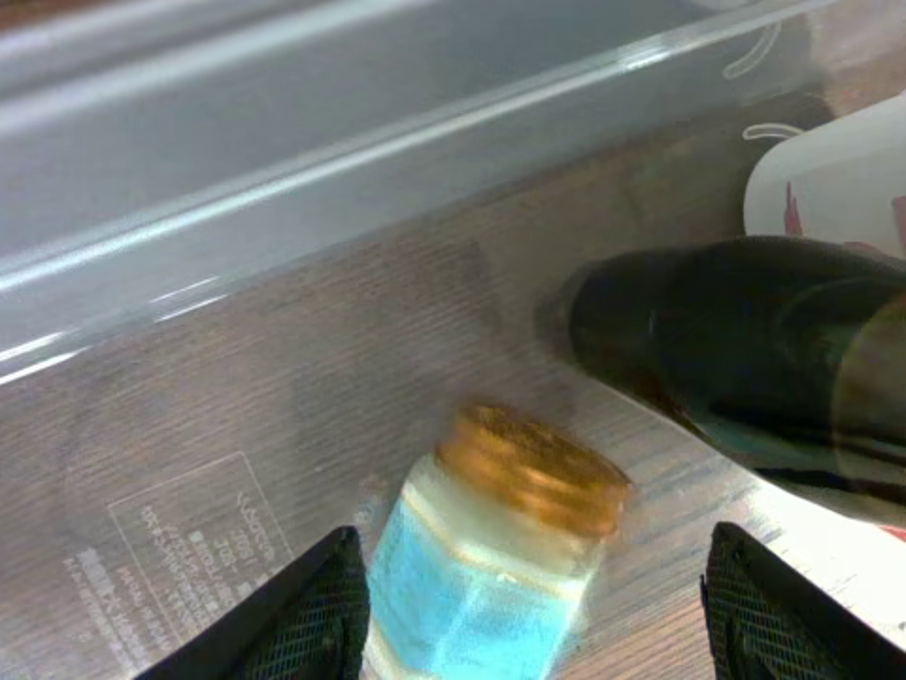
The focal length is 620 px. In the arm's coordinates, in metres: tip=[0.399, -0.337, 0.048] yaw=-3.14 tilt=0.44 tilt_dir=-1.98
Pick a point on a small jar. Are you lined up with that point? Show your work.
Small jar: pixel (504, 520)
Spot straight below the gripper: (510, 499)
Gap right in the image ≈ -0.001 m
Gap up in the image ≈ -0.003 m
Image right, in the arm's axes = (cos(yaw), sin(yaw)) = (cos(-3.14), sin(-3.14)) = (-1.000, -0.002)
Image up, in the arm's axes = (-sin(yaw), cos(yaw)) = (0.002, -1.000)
Move = gap right · image right + gap up · image up = -0.001 · (-1.000, -0.002) + (-0.003) · (0.002, -1.000) = (0.001, 0.003) m
New position = tip + move = (0.399, -0.337) + (0.001, 0.003) = (0.400, -0.334) m
Distance to move = √(0.001² + 0.003²) = 0.003 m
Lined up (within 0.02 m)? 0.003 < 0.02, so yes
